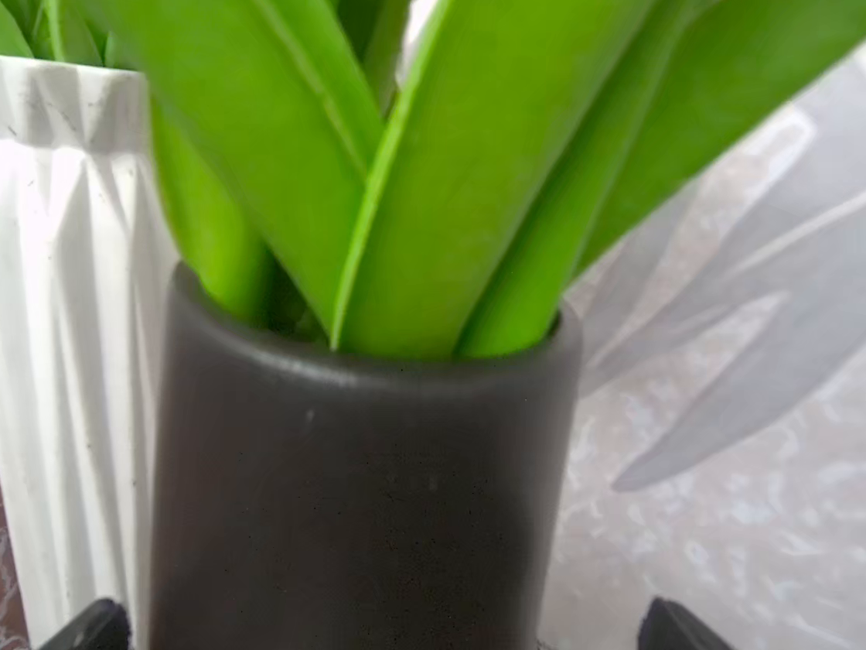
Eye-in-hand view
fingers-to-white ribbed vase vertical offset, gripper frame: Up: 35 mm
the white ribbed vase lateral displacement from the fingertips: Left: 99 mm
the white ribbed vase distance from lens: 169 mm
